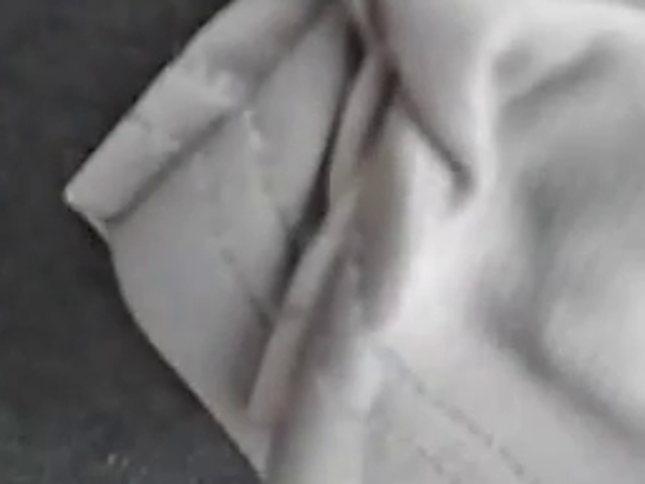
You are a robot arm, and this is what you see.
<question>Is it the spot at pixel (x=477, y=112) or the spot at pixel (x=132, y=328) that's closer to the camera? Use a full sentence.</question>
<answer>Comparing the spot at pixel (x=477, y=112) and the spot at pixel (x=132, y=328), the smaller distance from the camera belongs to the spot at pixel (x=477, y=112).</answer>
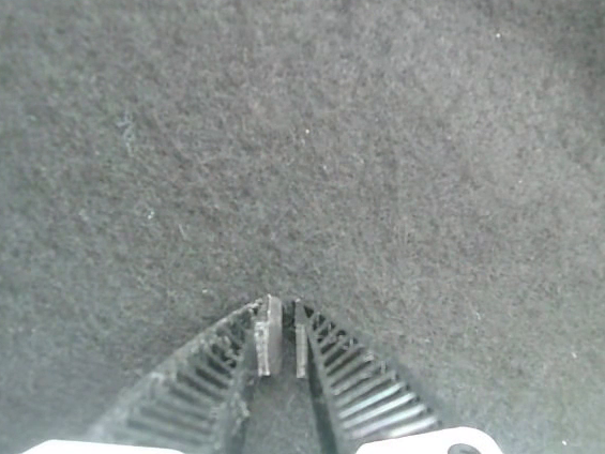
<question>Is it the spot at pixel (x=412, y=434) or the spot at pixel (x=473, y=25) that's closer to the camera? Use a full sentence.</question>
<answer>Comparing the spot at pixel (x=412, y=434) and the spot at pixel (x=473, y=25), the smaller distance from the camera belongs to the spot at pixel (x=412, y=434).</answer>
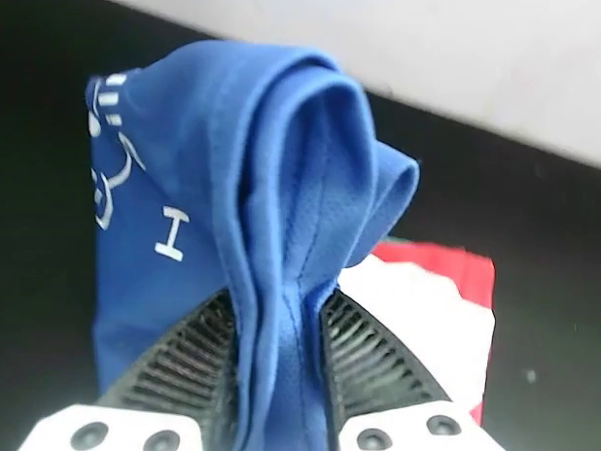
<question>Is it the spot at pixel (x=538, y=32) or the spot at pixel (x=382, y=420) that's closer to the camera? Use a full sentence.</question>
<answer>Comparing the spot at pixel (x=538, y=32) and the spot at pixel (x=382, y=420), the smaller distance from the camera belongs to the spot at pixel (x=382, y=420).</answer>
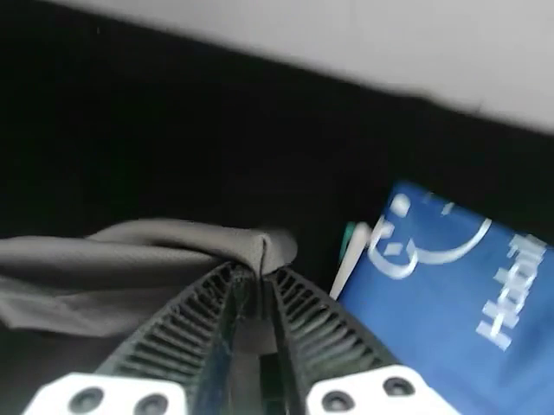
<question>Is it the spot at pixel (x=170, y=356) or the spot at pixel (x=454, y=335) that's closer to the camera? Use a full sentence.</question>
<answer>Comparing the spot at pixel (x=170, y=356) and the spot at pixel (x=454, y=335), the smaller distance from the camera belongs to the spot at pixel (x=170, y=356).</answer>
